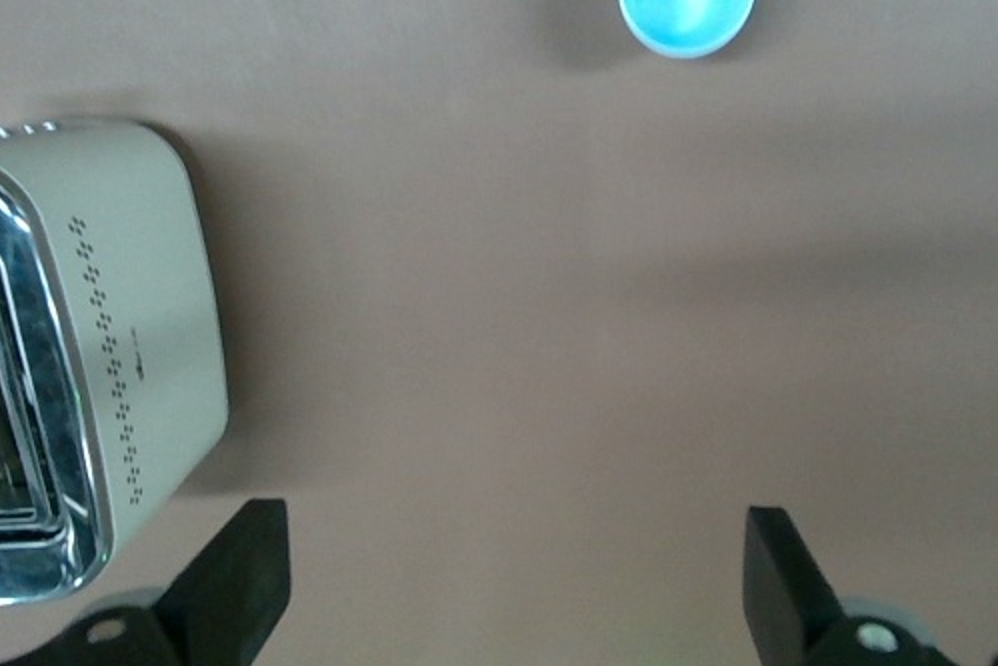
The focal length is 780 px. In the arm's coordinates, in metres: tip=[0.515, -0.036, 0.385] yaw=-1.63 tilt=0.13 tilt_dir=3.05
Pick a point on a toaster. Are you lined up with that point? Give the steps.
Toaster: at (73, 381)
Spot straight below the gripper: (554, 221)
Gap right in the picture ≈ -0.242 m
Gap up in the picture ≈ -0.047 m
Picture right, in the arm's axes = (cos(yaw), sin(yaw)) = (cos(-1.63), sin(-1.63)) = (-0.059, -0.998)
Picture up, in the arm's axes = (-sin(yaw), cos(yaw)) = (0.998, -0.059)
Move = gap right × picture right + gap up × picture up = -0.242 × (-0.059, -0.998) + (-0.047) × (0.998, -0.059) = (-0.033, 0.244) m
Target = tip + move = (0.515, -0.036) + (-0.033, 0.244) = (0.482, 0.208) m
Distance to move = √((-0.033)² + 0.244²) = 0.246 m
Lined up (within 0.02 m)? 0.246 ≥ 0.02, so no
